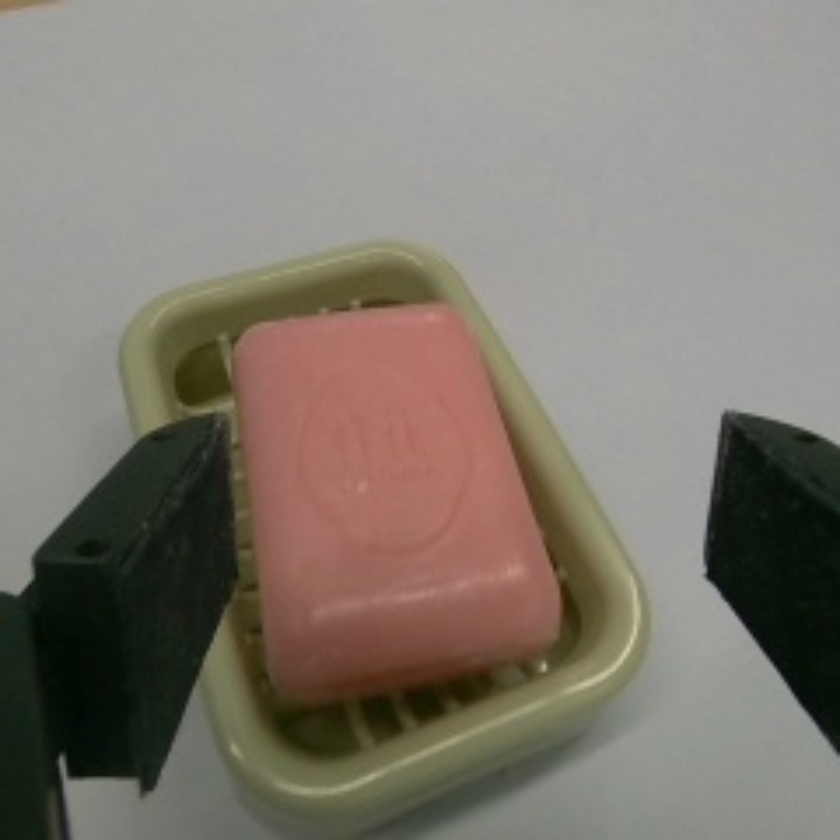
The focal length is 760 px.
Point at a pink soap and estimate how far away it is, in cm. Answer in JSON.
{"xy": [393, 498], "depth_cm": 14.0}
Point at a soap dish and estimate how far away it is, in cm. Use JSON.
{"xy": [589, 677], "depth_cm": 13.7}
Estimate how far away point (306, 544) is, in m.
0.14
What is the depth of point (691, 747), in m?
0.16
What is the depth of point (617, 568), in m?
0.15
